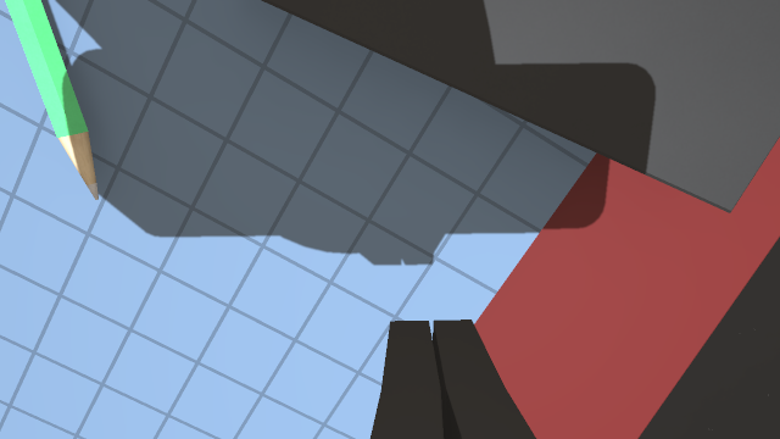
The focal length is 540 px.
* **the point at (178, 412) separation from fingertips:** 11.7cm
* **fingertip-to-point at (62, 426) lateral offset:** 12.7cm left
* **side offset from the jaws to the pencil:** 10.3cm left
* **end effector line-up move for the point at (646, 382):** 8.4cm right and 4.8cm down
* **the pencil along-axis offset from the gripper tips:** 5.0cm
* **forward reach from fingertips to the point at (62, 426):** 5.8cm
